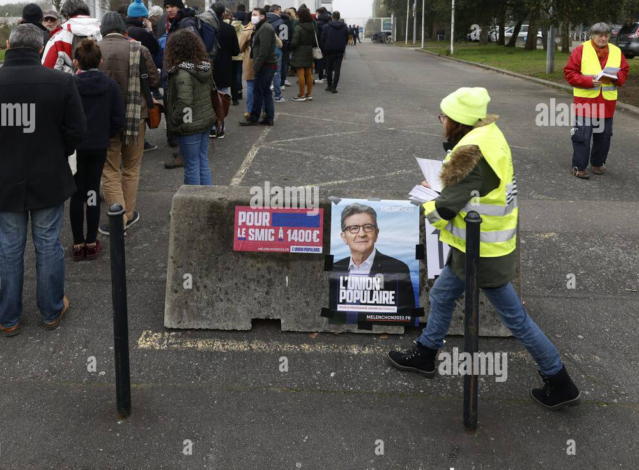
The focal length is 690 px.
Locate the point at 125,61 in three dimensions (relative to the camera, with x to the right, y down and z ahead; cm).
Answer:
(-179, -160, 623)

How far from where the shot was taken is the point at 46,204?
441 cm

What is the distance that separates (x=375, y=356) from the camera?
444 centimetres

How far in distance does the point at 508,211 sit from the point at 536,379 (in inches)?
46.7

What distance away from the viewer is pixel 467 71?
28.3 meters

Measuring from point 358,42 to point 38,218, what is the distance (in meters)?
78.8

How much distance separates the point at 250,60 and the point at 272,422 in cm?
925

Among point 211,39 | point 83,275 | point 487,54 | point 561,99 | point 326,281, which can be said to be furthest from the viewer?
point 487,54

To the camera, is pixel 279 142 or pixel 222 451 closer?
pixel 222 451

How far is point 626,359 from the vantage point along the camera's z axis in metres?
4.48

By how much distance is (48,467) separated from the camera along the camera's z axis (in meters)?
3.26

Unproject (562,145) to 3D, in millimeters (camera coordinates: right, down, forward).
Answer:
(3835, -1414, 11075)

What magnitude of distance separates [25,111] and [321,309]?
2.31m

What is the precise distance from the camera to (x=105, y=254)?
606 cm

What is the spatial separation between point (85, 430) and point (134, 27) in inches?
254

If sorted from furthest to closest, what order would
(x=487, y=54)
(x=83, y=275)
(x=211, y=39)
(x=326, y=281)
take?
1. (x=487, y=54)
2. (x=211, y=39)
3. (x=83, y=275)
4. (x=326, y=281)

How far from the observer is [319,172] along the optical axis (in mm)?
8896

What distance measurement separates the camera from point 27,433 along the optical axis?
11.5ft

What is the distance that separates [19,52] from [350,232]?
244 centimetres

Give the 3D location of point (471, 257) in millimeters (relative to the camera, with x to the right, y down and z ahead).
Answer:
(752, 112, 3453)

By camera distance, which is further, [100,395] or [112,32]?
[112,32]

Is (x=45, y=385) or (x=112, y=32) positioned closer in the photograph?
(x=45, y=385)

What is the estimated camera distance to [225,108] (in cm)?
767
